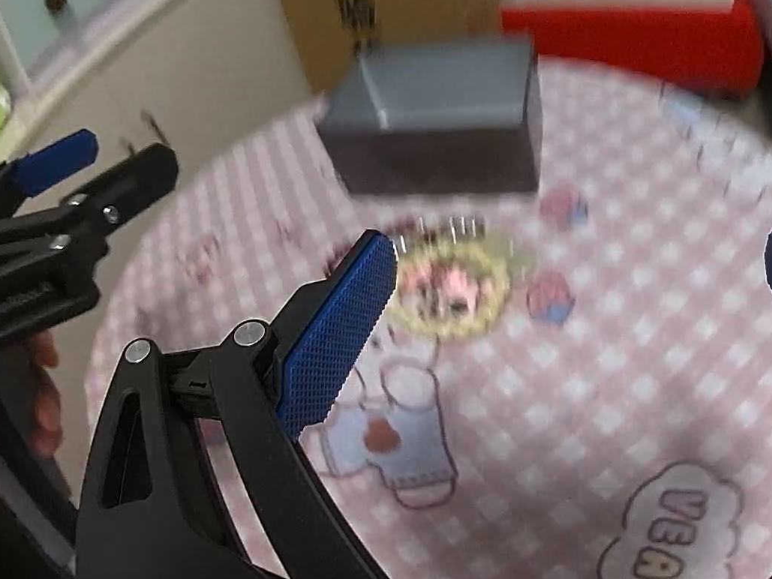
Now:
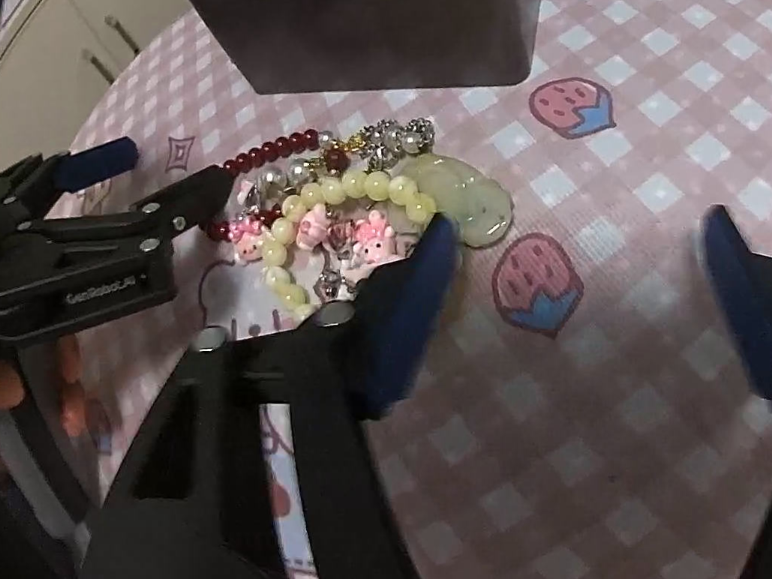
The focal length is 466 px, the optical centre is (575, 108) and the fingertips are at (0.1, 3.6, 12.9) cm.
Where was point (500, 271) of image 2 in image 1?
[530, 294]
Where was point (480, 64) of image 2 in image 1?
[510, 186]
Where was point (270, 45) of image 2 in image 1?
[373, 167]
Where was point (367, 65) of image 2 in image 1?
[436, 184]
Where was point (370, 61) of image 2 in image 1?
[438, 182]
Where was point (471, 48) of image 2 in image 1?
[506, 175]
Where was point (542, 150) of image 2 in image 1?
[549, 231]
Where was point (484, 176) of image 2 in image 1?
[517, 246]
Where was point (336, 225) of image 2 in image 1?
[434, 272]
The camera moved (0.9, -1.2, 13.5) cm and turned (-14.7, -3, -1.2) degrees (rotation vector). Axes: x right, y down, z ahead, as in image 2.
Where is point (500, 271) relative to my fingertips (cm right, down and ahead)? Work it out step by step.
In image 1: (530, 294)
Lens distortion: too large to triangulate
Depth ≈ 13.8 cm
Right of the camera ≈ -2.3 cm
Down from the camera ≈ 5.1 cm
From the fingertips = (right, down, depth) - fingertips = (-2.3, 5.1, 13.8) - (0.1, 3.6, 12.9) = (-2.4, 1.5, 0.9) cm
Between the fingers? maybe
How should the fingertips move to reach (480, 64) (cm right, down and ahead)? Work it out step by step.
In image 1: (510, 186)
Lens distortion: small
Without the rotation = (510, 186) rotated by (14.7, 3, 1.2) degrees = (535, 64)
Parallax in x = 535 - 480 = 55 px
Pixels from centre = 535 - 575 = -40 px
Depth = (focal length × move right - pixels from centre × move ahead) / parallax = (466 × 0.9 - (-40) × 13.5) / 55 = (419.4 - (-540)) / 55 = 959.4 / 55 = 17.4 cm
Right of the camera = (x - centre x) × depth / focal length = (480 - 575) × 17.4 / 466 = -3.5 cm
Down from the camera = (y - centre y) × depth / focal length = (64 - 108) × 17.4 / 466 = -1.6 cm
From the fingertips = (right, down, depth) - fingertips = (-3.5, -1.6, 17.4) - (0.1, 3.6, 12.9) = (-3.6, -5.2, 4.5) cm
Between the fingers? no
